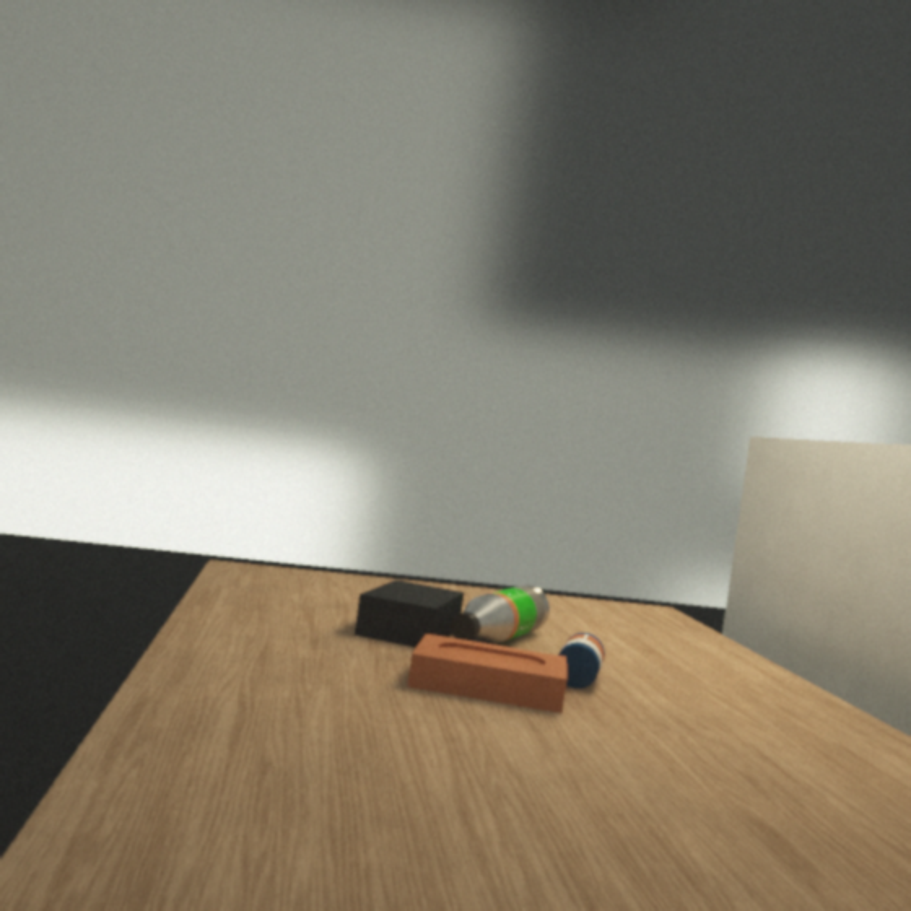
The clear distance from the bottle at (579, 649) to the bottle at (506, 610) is 71 mm.
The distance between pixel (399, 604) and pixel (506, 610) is 123 mm.
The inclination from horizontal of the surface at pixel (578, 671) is 90°.
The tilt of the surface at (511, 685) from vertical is 0°.
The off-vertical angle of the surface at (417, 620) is 0°.
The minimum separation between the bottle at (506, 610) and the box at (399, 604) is 13 mm.
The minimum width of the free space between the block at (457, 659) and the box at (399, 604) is 56 mm.
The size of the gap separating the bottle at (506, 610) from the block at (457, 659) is 60 mm.
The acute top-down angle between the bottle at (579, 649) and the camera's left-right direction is 75°.
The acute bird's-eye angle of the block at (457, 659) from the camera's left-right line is 7°.
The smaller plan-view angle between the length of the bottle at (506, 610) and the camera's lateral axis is 62°.
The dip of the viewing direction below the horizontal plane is 2°.
